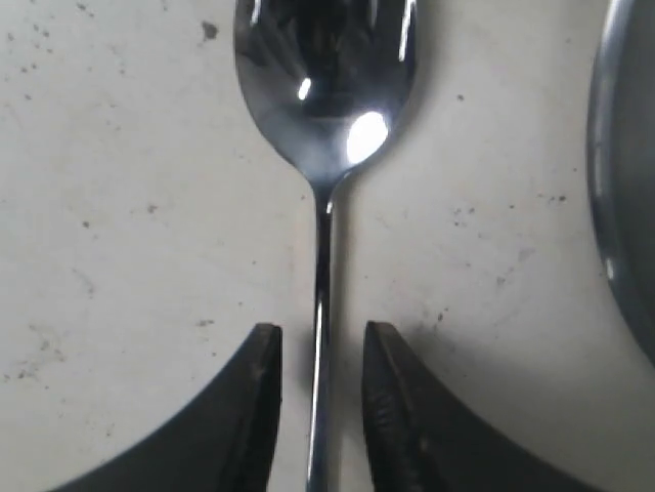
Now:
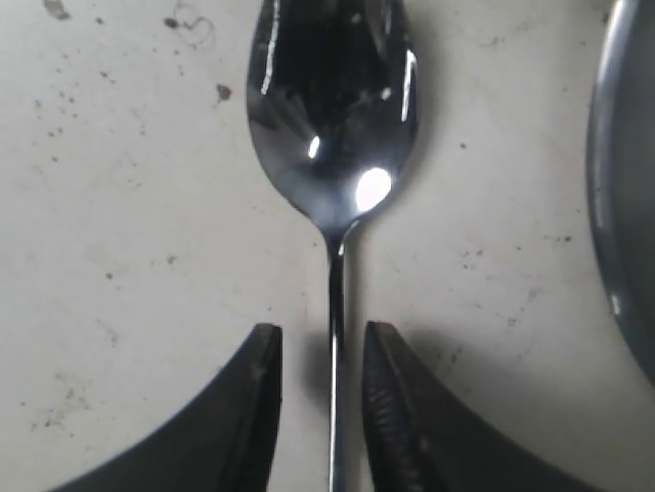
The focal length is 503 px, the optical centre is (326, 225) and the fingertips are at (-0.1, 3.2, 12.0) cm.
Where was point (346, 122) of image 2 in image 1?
[340, 59]
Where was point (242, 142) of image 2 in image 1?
[228, 86]
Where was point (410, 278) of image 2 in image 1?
[400, 235]
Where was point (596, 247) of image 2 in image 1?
[592, 207]
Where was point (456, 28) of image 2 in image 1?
out of view
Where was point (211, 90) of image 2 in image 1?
[196, 27]
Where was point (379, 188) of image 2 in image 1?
[373, 137]
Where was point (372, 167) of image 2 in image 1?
[365, 112]
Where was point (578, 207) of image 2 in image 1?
[575, 166]
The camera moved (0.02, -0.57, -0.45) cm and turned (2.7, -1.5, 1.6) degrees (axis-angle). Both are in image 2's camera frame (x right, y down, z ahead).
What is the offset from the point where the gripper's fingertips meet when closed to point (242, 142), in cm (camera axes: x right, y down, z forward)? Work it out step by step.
In image 1: (228, 86)
Lens distortion: small
Without the rotation = (228, 86) rotated by (-2.7, 1.5, -1.6) degrees = (239, 114)
Parallax in y = 114 − 142 = -28 px
Pixels from centre = 114 − 225 = -111 px
Depth = (focal length × move down − pixels from centre × move ahead) / parallax = (503 × (-0.57) − (-111) × (-0.45)) / (-28) = (-286.71 − 49.95) / (-28) = -336.66 / (-28) = 12.0 cm
Right of the camera = (x − centre x) × depth / focal length = (242 − 326) × 12.0 / 503 = -2.0 cm
Down from the camera = (y − centre y) × depth / focal length = (142 − 225) × 12.0 / 503 = -2.0 cm
Offset = (right, down, depth) − fingertips = (-2.0, -2.0, 12.0) − (-0.1, 3.2, 12.0) = (-1.9, -5.2, 0.0) cm
Between the fingers? no
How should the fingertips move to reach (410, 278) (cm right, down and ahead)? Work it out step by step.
In image 1: (400, 235)
Lens distortion: small
Without the rotation = (400, 235) rotated by (-2.7, 1.5, -1.6) degrees = (414, 257)
Parallax in y = 257 − 278 = -21 px
Pixels from centre = 257 − 225 = 32 px
Depth = (focal length × move down − pixels from centre × move ahead) / parallax = (503 × (-0.57) − 32 × (-0.45)) / (-21) = (-286.71 − (-14.4)) / (-21) = -272.31 / (-21) = 13.0 cm
Right of the camera = (x − centre x) × depth / focal length = (410 − 326) × 13.0 / 503 = 2.2 cm
Down from the camera = (y − centre y) × depth / focal length = (278 − 225) × 13.0 / 503 = 1.4 cm
Offset = (right, down, depth) − fingertips = (2.2, 1.4, 13.0) − (-0.1, 3.2, 12.0) = (2.3, -1.8, 1.0) cm
Between the fingers? no
